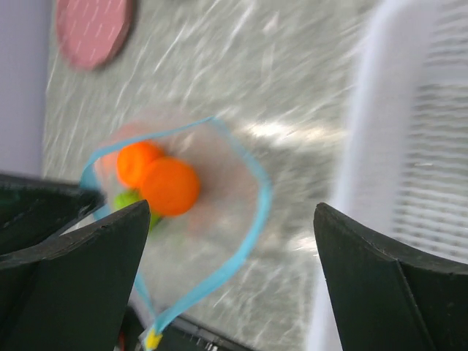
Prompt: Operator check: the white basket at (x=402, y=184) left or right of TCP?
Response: right

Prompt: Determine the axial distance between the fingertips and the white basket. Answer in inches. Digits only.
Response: 3.8

